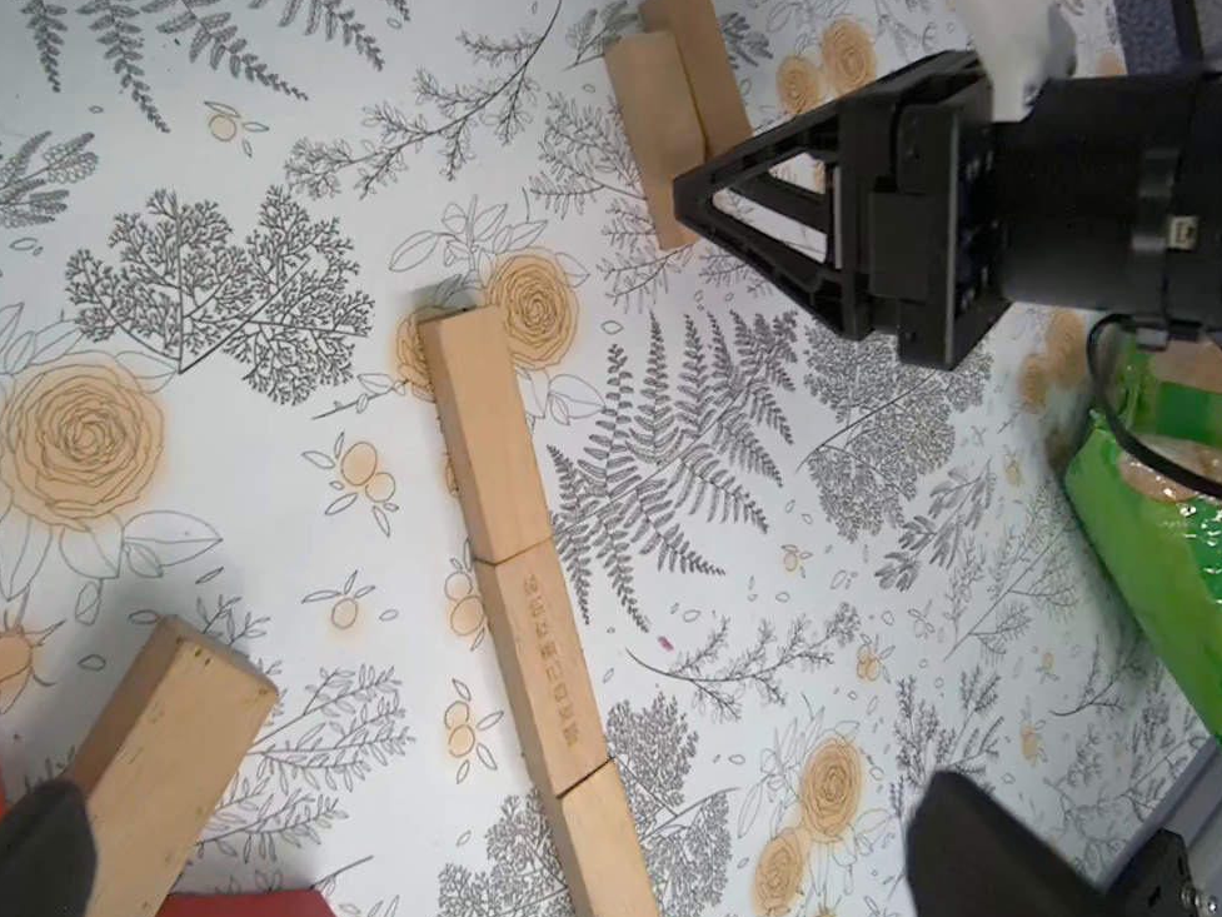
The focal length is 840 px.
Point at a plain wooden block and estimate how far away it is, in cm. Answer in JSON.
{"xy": [470, 367], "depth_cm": 26.7}
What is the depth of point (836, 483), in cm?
37.4
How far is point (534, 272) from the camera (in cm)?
29.9
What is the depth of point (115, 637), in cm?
22.4
